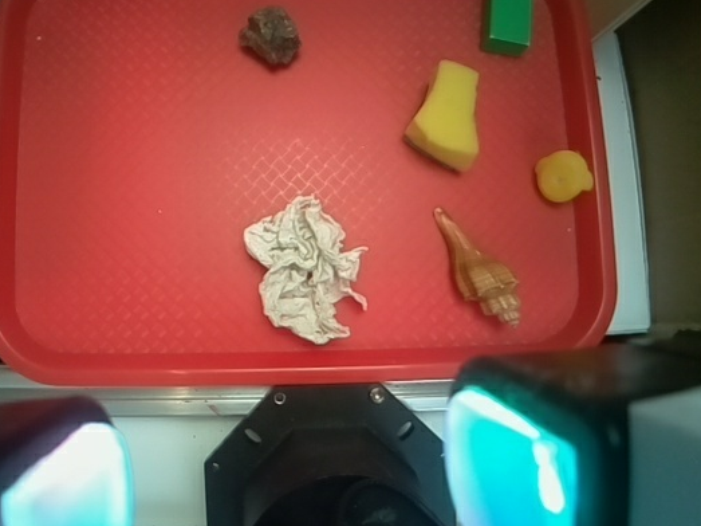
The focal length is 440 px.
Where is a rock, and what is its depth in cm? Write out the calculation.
Pixel: (271, 34)
Edge pixels: (248, 19), (298, 52)
Apparent span = √((298 - 248)² + (52 - 19)²) = 60 px
Actual span ≈ 4.1 cm
Depth = focal length · actual span / apparent span = 440 · 4.1 / 60 = 30.1 cm
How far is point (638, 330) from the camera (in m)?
0.307
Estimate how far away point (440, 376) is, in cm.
28.1
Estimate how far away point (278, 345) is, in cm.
29.1
